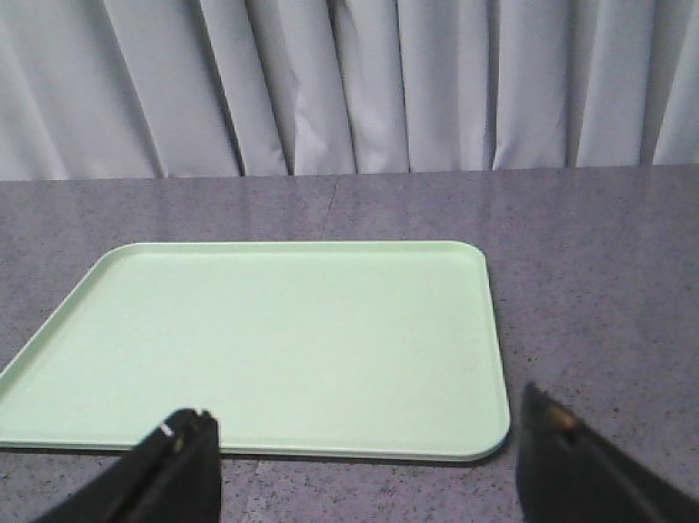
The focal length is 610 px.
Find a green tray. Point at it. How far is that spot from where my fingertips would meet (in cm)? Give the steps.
Where the fingertips would meet: pixel (367, 448), depth ~ 11.7 cm
Green tray: pixel (321, 348), depth ~ 48.0 cm
Forward = object depth - fingertip depth = 48.0 - 11.7 = 36.3 cm
Right of the fingertips ~ -2.7 cm
Down from the fingertips ~ 2.1 cm
Total distance = sqrt(forward**2 + right**2 + down**2) = sqrt(36.3**2 + (-2.7)**2 + 2.1**2) = 36.5 cm
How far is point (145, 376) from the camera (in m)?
0.468
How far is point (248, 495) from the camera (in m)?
0.376
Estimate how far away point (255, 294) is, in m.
0.550
